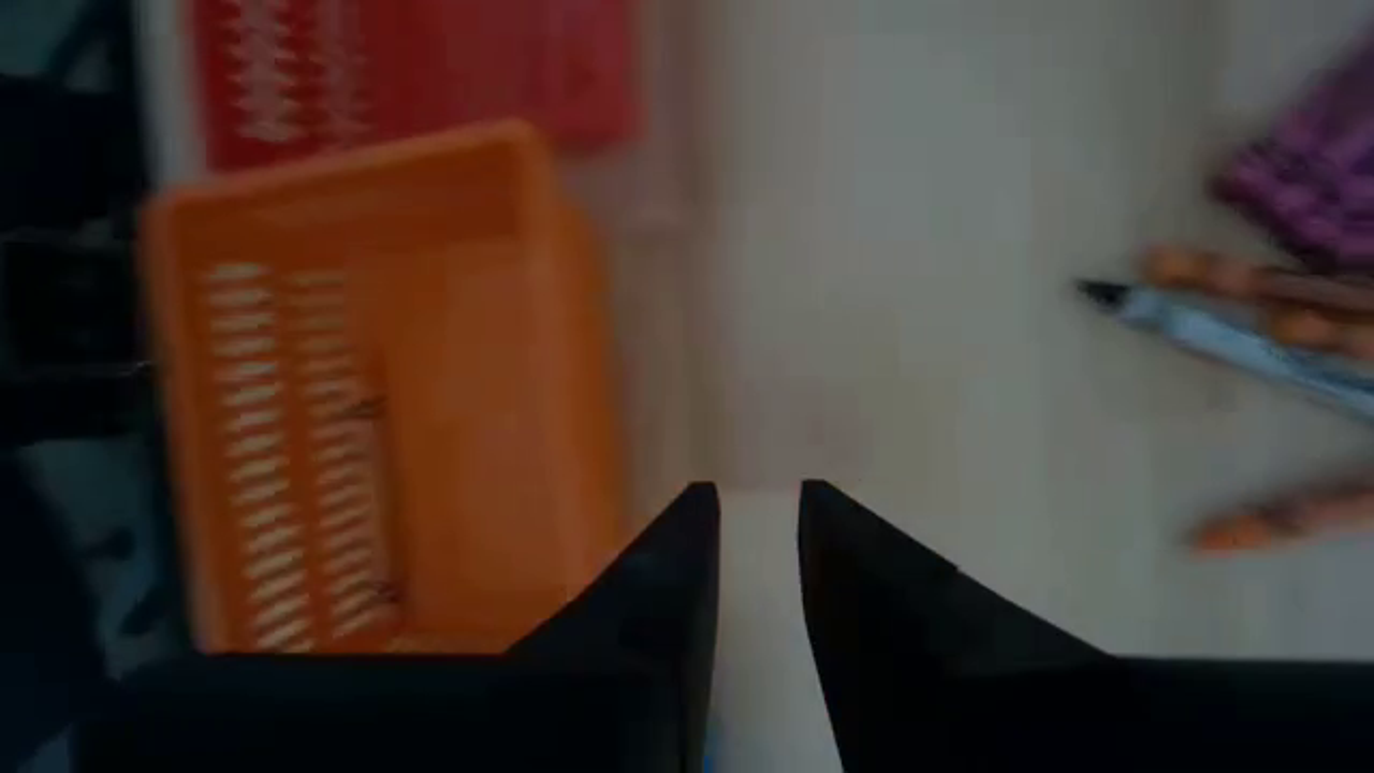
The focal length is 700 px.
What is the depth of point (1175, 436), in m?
0.176
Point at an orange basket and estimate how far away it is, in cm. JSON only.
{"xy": [374, 278], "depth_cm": 22.4}
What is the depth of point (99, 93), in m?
0.248
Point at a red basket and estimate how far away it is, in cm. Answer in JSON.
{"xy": [331, 74], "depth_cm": 20.6}
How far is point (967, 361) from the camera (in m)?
0.187
